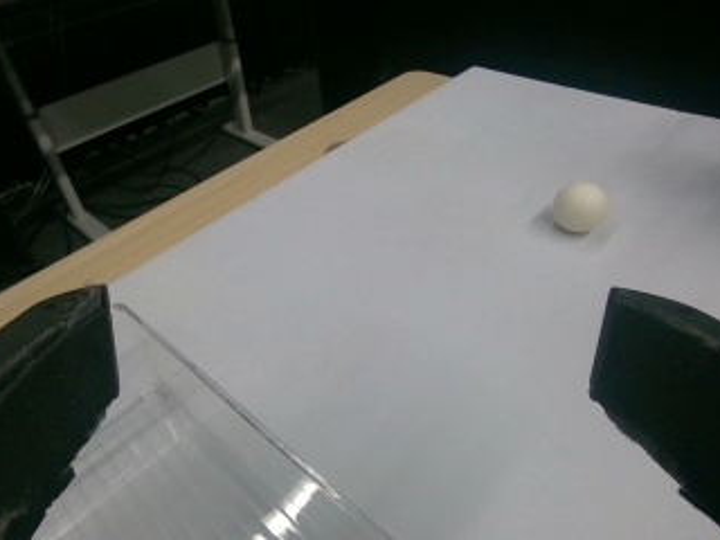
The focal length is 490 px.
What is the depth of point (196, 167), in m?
1.925
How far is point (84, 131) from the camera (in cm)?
164.5
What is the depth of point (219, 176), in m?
0.560
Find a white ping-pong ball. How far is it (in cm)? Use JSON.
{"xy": [579, 205], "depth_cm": 37.7}
